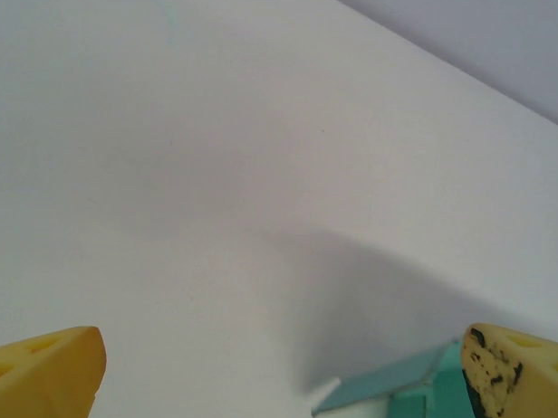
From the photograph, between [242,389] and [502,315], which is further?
[502,315]

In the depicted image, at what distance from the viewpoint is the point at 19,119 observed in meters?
0.215

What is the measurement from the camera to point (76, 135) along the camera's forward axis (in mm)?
227

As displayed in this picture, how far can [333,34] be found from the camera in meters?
0.368

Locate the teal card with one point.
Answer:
(399,388)

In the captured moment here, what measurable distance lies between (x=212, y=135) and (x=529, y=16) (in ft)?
1.183

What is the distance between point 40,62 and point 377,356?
12.33 inches

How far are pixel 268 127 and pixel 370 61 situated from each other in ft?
0.536

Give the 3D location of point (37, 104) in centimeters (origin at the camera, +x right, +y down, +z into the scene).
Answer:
(-15.3, -6.6, 22.3)

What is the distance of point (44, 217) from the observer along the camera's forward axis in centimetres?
20.4

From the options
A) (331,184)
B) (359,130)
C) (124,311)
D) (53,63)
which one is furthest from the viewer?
(359,130)

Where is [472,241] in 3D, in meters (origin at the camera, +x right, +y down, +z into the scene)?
(0.194, 0.032, 0.354)

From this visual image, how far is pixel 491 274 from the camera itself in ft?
1.149

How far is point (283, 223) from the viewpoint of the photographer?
0.270 metres

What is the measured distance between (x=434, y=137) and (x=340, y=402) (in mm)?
289

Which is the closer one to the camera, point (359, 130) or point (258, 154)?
point (258, 154)

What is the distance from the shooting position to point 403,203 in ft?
1.085

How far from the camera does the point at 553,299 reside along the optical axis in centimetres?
38.0
